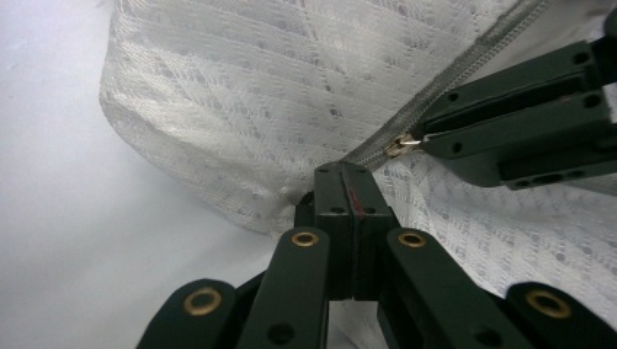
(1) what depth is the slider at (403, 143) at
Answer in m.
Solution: roughly 0.103 m
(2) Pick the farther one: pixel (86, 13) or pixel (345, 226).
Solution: pixel (86, 13)
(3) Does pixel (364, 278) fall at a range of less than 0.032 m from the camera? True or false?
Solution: false
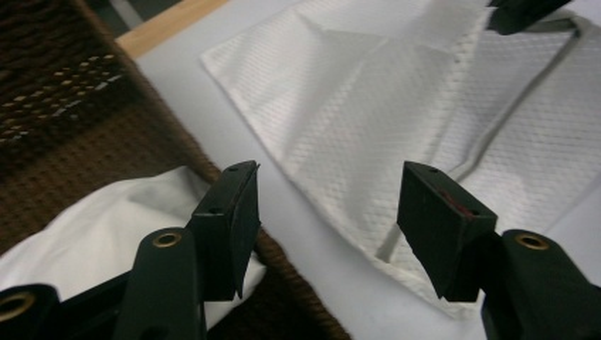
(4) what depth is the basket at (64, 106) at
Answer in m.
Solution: roughly 0.328 m
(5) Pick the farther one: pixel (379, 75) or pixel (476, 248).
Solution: pixel (379, 75)
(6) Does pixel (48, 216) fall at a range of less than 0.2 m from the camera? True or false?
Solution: false
